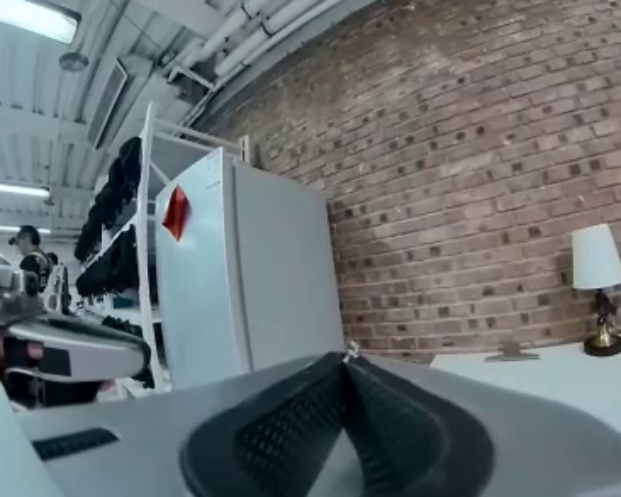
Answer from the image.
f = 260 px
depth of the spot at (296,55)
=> Roughly 1387 millimeters.
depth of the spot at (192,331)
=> Roughly 797 millimeters.
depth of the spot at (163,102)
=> Roughly 1767 millimeters.
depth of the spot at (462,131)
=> Roughly 815 millimeters.
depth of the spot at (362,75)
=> Roughly 1090 millimeters.
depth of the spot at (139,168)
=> Roughly 1018 millimeters.
